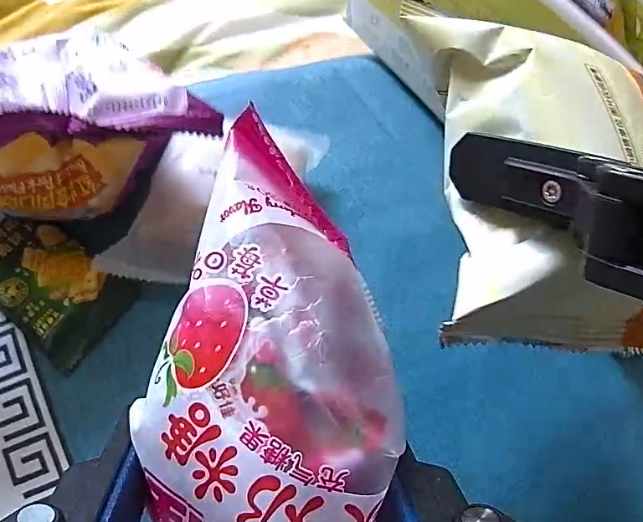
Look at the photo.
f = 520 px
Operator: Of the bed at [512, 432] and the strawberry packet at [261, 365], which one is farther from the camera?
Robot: The bed
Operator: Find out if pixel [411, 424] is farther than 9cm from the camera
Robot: Yes
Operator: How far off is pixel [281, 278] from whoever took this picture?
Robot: About 9cm
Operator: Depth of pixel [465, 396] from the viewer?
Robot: About 24cm
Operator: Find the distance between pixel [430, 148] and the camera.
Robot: About 33cm
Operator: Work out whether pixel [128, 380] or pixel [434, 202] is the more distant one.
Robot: Pixel [434, 202]
